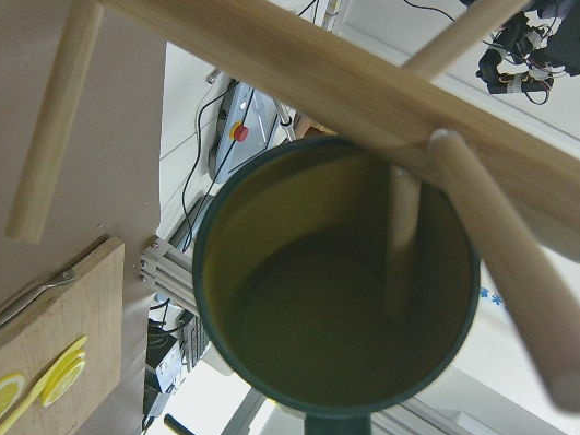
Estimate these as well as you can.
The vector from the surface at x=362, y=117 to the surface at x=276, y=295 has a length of 3 in.
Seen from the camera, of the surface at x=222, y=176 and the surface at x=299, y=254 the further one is the surface at x=222, y=176.
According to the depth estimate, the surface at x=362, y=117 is 5 in from the camera.
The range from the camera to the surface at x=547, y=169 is 5 in.
